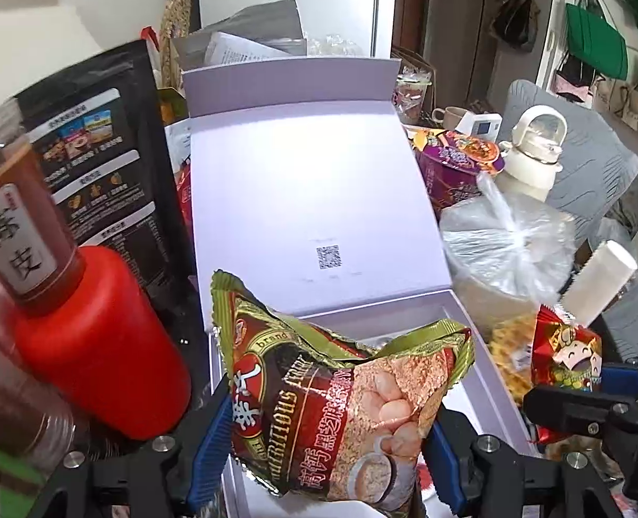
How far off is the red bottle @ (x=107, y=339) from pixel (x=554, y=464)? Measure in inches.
8.3
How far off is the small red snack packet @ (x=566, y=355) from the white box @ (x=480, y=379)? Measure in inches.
6.1
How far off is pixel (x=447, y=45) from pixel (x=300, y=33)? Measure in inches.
124.6
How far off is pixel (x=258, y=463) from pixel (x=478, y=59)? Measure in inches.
127.4
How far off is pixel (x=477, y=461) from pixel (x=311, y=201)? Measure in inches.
9.8
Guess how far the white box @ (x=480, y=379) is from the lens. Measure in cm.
24.2
